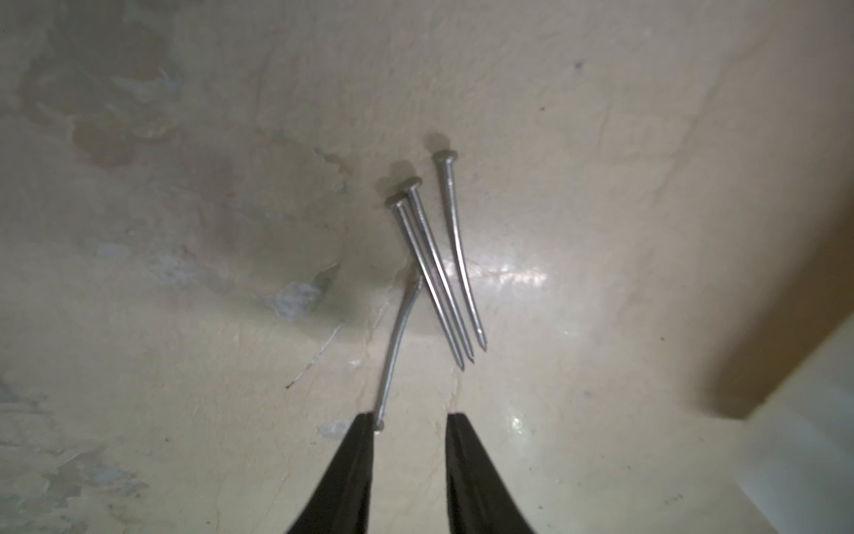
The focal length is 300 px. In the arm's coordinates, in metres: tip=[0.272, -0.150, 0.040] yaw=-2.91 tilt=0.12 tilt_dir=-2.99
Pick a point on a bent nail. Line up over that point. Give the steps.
Bent nail: at (395, 337)
Going straight down, the gripper lands at: (409, 362)
Offset right in the picture ≈ -0.005 m
Offset up in the picture ≈ 0.013 m
Picture right, in the arm's axes = (cos(yaw), sin(yaw)) = (cos(-2.91), sin(-2.91)) = (-0.973, -0.230)
Picture up, in the arm's axes = (-sin(yaw), cos(yaw)) = (0.230, -0.973)
Move = offset right × picture right + offset up × picture up = -0.005 × (-0.973, -0.230) + 0.013 × (0.230, -0.973) = (0.008, -0.011) m
Target = tip + move = (0.272, -0.150) + (0.008, -0.011) = (0.280, -0.161) m
Distance to move = √(0.008² + (-0.011)²) = 0.014 m
Lined up already (within 0.02 m)? 0.014 < 0.02, so yes
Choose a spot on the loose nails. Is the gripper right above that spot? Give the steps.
Loose nails: at (429, 283)
Going straight down, the gripper lands at: (409, 362)
Offset right in the picture ≈ 0.007 m
Offset up in the picture ≈ 0.034 m
Picture right, in the arm's axes = (cos(yaw), sin(yaw)) = (cos(-2.91), sin(-2.91)) = (-0.973, -0.230)
Picture up, in the arm's axes = (-sin(yaw), cos(yaw)) = (0.230, -0.973)
Move = offset right × picture right + offset up × picture up = 0.007 × (-0.973, -0.230) + 0.034 × (0.230, -0.973) = (0.001, -0.035) m
Target = tip + move = (0.272, -0.150) + (0.001, -0.035) = (0.273, -0.185) m
Distance to move = √(0.001² + (-0.035)²) = 0.035 m
Lined up (within 0.02 m)? 0.035 ≥ 0.02, so no
